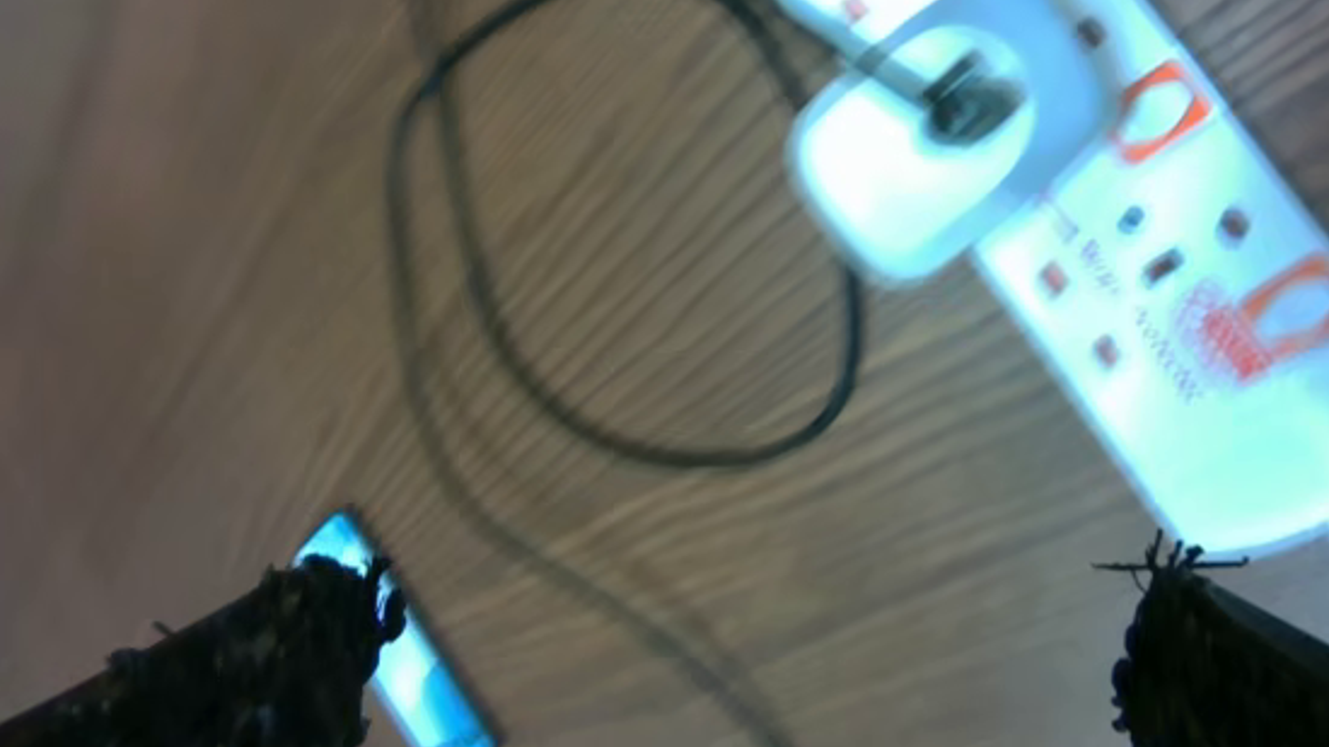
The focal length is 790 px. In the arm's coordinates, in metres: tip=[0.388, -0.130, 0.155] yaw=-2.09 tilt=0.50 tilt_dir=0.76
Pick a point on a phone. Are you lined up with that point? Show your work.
Phone: pixel (438, 716)
Spot straight below the gripper: (1015, 297)
Error right in the image ≈ -0.284 m
Error up in the image ≈ -0.277 m
Image right, in the arm's axes = (cos(yaw), sin(yaw)) = (cos(-2.09), sin(-2.09)) = (-0.496, -0.868)
Image up, in the arm's axes = (-sin(yaw), cos(yaw)) = (0.868, -0.496)
Move = error right · image right + error up · image up = -0.284 · (-0.496, -0.868) + (-0.277) · (0.868, -0.496) = (-0.100, 0.384) m
Goal = tip + move = (0.388, -0.130) + (-0.100, 0.384) = (0.288, 0.254) m
Length of the move = √((-0.100)² + 0.384²) = 0.397 m
Lined up (within 0.02 m)? 0.397 ≥ 0.02, so no
